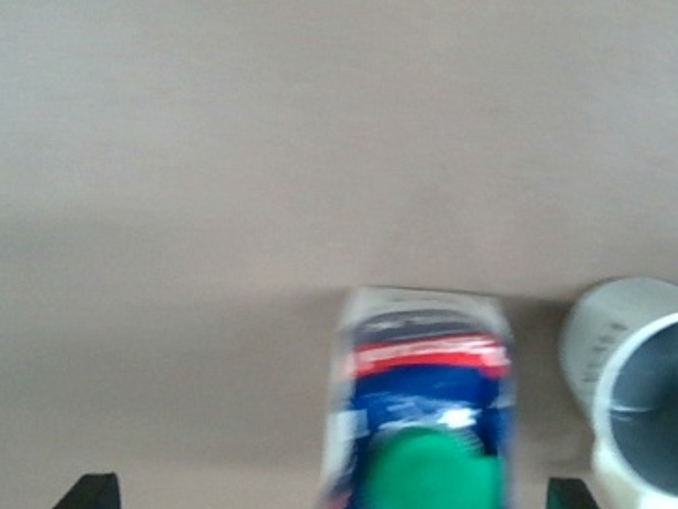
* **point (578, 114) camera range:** 0.363 meters
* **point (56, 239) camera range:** 0.406 meters
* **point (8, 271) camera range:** 0.412 meters
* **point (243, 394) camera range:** 0.405 meters
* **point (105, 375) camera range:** 0.413 meters
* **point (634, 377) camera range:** 0.374 meters
